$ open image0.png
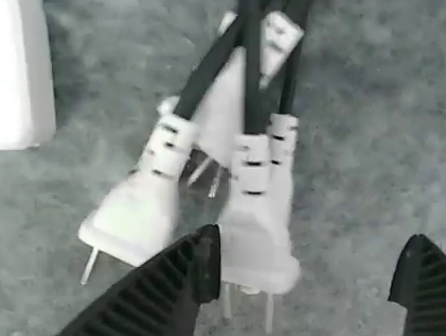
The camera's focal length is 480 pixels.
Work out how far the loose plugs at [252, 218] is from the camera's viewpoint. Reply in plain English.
About 123mm from the camera.
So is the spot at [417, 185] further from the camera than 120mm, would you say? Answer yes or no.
yes
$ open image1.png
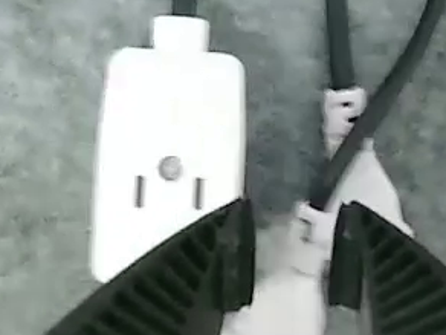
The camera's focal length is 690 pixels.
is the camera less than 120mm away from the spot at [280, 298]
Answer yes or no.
no
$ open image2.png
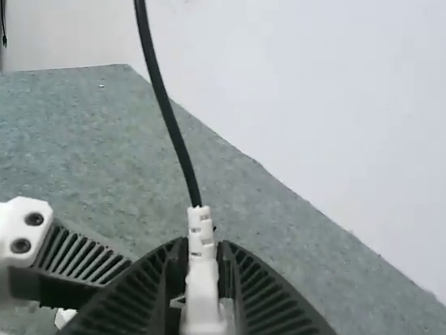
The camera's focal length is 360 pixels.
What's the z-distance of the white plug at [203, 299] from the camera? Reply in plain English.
I'd estimate 111mm.
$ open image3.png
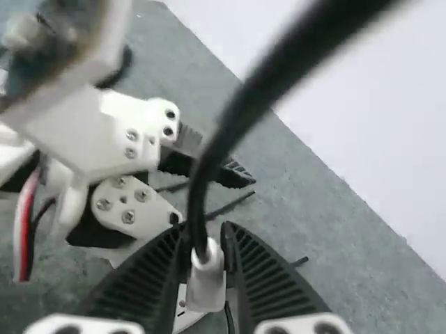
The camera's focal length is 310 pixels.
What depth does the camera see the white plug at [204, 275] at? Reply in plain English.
About 103mm from the camera.
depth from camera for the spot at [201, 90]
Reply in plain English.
It's roughly 526mm from the lens.
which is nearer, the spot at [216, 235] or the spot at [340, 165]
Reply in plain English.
The spot at [216, 235], I think.
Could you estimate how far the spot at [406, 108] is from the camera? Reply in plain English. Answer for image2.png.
The camera is 438mm from the spot at [406, 108].
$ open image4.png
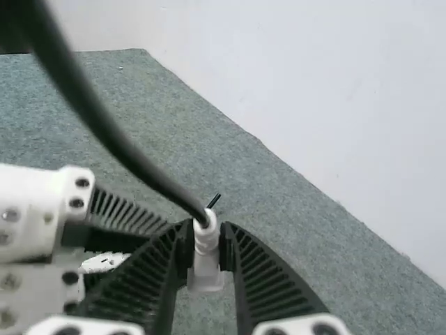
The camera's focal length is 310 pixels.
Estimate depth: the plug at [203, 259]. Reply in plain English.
Looks like 126mm.
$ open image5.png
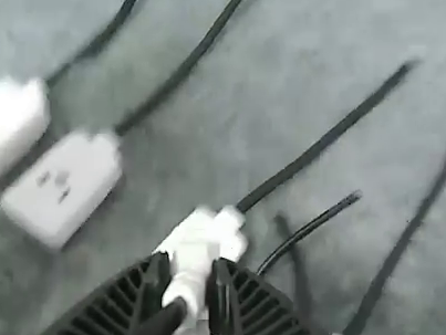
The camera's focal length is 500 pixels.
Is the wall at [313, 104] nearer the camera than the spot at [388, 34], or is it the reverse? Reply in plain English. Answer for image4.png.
It looks like the spot at [388, 34] is nearer.
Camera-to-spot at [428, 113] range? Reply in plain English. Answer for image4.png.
It's 404mm away.
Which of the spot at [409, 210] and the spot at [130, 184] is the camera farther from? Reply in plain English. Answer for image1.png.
The spot at [409, 210], I'd say.
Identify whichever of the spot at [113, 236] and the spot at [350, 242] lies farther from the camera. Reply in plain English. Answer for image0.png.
The spot at [350, 242].
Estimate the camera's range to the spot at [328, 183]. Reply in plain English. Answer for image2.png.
531mm or so.
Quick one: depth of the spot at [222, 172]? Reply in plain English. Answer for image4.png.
Roughly 493mm from the viewpoint.
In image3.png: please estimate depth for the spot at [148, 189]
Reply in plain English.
Estimated at 130mm.
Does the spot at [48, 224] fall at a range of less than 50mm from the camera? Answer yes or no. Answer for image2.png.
no
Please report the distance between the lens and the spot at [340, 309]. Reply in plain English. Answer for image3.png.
Looks like 339mm.
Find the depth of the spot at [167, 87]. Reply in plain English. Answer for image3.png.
I'd estimate 488mm.
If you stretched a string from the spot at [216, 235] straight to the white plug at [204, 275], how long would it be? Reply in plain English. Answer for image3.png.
Best guess: 235mm.
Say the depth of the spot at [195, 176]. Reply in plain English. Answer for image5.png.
248mm, roughly.
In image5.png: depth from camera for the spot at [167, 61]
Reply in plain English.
It's 275mm away.
